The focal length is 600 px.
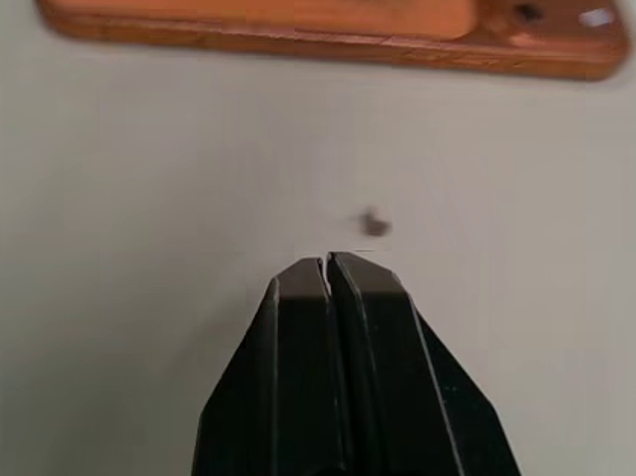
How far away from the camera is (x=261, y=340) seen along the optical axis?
70 mm

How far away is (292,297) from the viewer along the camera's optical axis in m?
0.08

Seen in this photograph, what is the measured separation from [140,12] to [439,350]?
0.11 meters

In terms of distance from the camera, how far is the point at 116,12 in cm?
13.8

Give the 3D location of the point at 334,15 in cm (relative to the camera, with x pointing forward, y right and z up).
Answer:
(15.0, 0.4, 5.6)

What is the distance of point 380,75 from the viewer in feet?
0.51

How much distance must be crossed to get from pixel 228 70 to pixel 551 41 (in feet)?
0.28

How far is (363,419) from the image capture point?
0.06 meters

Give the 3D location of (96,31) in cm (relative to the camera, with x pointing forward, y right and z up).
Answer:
(14.0, -5.3, 5.0)

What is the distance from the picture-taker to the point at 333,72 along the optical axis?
15.3 centimetres

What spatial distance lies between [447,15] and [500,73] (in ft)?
0.07

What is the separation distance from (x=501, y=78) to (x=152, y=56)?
0.09m

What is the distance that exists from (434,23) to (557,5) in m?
0.04

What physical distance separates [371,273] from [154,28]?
0.305ft

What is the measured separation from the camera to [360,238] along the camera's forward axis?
13.1cm

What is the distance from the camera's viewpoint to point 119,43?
0.474 feet

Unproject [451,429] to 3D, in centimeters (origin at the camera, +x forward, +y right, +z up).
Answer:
(6.1, 1.3, -1.9)

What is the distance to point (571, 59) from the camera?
163mm
